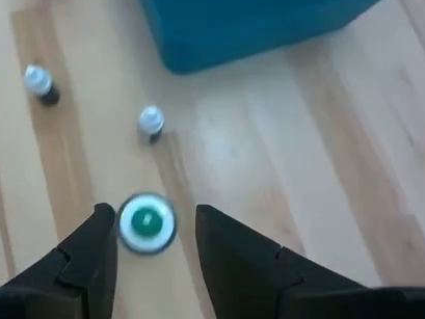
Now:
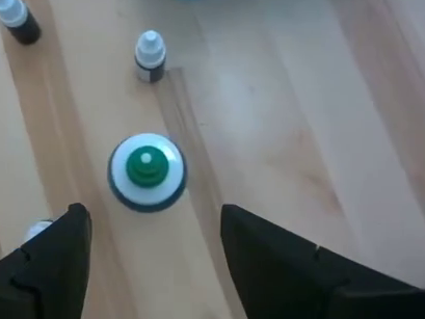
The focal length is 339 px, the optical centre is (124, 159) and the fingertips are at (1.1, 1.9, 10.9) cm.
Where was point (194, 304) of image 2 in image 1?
out of view
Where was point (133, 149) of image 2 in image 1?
[137, 208]
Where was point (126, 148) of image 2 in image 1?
[131, 207]
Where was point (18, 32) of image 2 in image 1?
[42, 98]
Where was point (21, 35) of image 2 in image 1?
[44, 100]
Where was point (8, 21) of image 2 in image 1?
[36, 90]
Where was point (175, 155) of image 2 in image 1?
[167, 213]
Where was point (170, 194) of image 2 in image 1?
[164, 242]
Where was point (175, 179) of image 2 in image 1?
[167, 231]
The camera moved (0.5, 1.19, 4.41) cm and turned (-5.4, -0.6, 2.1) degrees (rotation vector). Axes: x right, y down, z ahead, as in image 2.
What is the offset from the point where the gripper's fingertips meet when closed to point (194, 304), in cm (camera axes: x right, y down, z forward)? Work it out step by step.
Same point in image 1: out of view, so can't triangulate
Depth ≈ 21.2 cm
Right of the camera = (x − centre x) × depth / focal length = (194 − 124) × 21.2 / 339 = 4.4 cm
Down from the camera = (y − centre y) × depth / focal length = (304 − 159) × 21.2 / 339 = 9.1 cm
Offset = (right, down, depth) − fingertips = (4.4, 9.1, 21.2) − (1.1, 1.9, 10.9) = (3.3, 7.2, 10.3) cm
Is that point where the fingertips would close? no
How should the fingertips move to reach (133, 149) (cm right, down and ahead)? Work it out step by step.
Same point in image 1: (137, 208)
Lens distortion: small
Without the rotation = (137, 208) rotated by (5.4, 0.6, -2.1) degrees = (142, 175)
Shift in y = 175 − 149 = 26 px
Pixels from centre = 175 − 159 = 16 px
Depth = (focal length × move down − pixels from centre × move ahead) / shift = (339 × 1.19 − 16 × 4.41) / 26 = (403.41 − 70.56) / 26 = 332.85 / 26 = 12.8 cm
Right of the camera = (x − centre x) × depth / focal length = (133 − 124) × 12.8 / 339 = 0.3 cm
Down from the camera = (y − centre y) × depth / focal length = (149 − 159) × 12.8 / 339 = -0.4 cm
Offset = (right, down, depth) − fingertips = (0.3, -0.4, 12.8) − (1.1, 1.9, 10.9) = (-0.8, -2.3, 1.9) cm
Is that point where the fingertips would close? no
